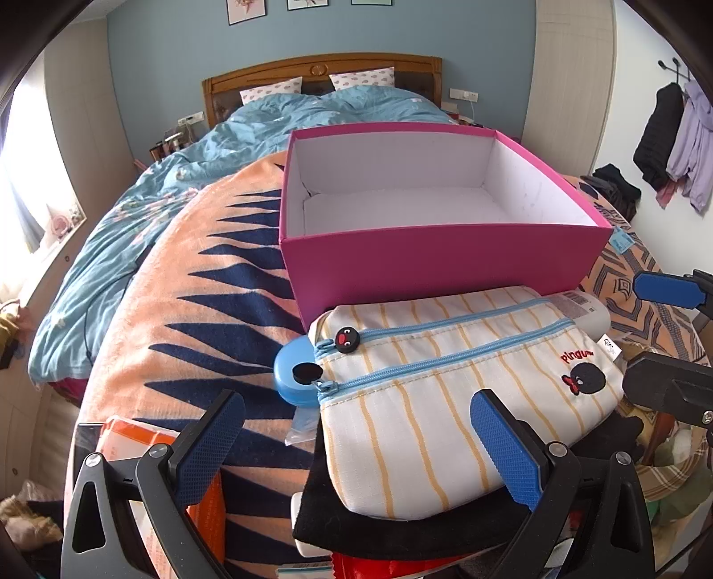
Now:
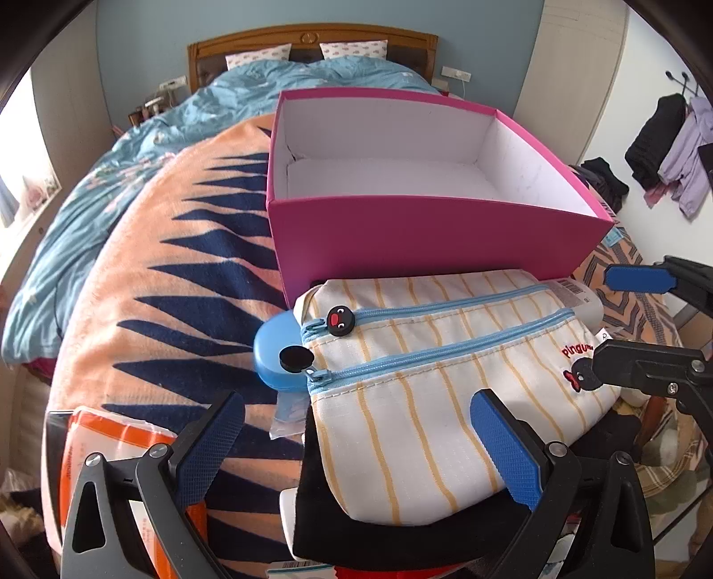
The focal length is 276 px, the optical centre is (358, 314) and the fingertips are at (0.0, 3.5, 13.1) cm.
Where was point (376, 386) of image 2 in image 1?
[376, 392]
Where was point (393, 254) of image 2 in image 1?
[397, 280]
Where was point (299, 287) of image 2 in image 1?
[314, 313]
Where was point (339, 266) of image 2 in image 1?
[349, 293]
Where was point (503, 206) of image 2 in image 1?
[505, 227]
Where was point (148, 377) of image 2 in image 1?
[178, 394]
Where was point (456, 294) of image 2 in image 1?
[456, 312]
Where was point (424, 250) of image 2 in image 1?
[426, 274]
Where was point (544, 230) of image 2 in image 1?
[542, 245]
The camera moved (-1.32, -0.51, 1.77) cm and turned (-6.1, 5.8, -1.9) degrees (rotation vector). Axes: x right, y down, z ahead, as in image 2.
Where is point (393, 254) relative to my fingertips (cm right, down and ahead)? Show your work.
Match in image 1: (397, 280)
Lens distortion: small
Without the rotation = (397, 280) rotated by (6.1, -5.8, 1.9) degrees = (371, 251)
Disparity in x = 371 - 393 = -22 px
Pixels from centre = 371 - 358 = 13 px
Depth = (focal length · move right - pixels from centre · move ahead) / disparity = (276 · (-1.32) - 13 · 1.77) / (-22) = (-364.32 - 23.01) / (-22) = -387.33 / (-22) = 17.6 cm
Right of the camera = (x - centre x) · depth / focal length = (393 - 358) · 17.6 / 276 = 2.2 cm
Down from the camera = (y - centre y) · depth / focal length = (254 - 314) · 17.6 / 276 = -3.8 cm
From the fingertips = (right, down, depth) - fingertips = (2.2, -3.8, 17.6) - (0.0, 3.5, 13.1) = (2.2, -7.3, 4.5) cm
Between the fingers? no
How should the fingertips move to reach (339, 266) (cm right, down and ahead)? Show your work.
Match in image 1: (349, 293)
Lens distortion: small
Without the rotation = (349, 293) rotated by (6.1, -5.8, 1.9) degrees = (322, 262)
Disparity in x = 322 - 339 = -17 px
Pixels from centre = 322 - 358 = -36 px
Depth = (focal length · move right - pixels from centre · move ahead) / disparity = (276 · (-1.32) - (-36) · 1.77) / (-17) = (-364.32 - (-63.72)) / (-17) = -300.6 / (-17) = 17.7 cm
Right of the camera = (x - centre x) · depth / focal length = (339 - 358) · 17.7 / 276 = -1.2 cm
Down from the camera = (y - centre y) · depth / focal length = (266 - 314) · 17.7 / 276 = -3.1 cm
From the fingertips = (right, down, depth) - fingertips = (-1.2, -3.1, 17.7) - (0.0, 3.5, 13.1) = (-1.2, -6.6, 4.6) cm
Between the fingers? no
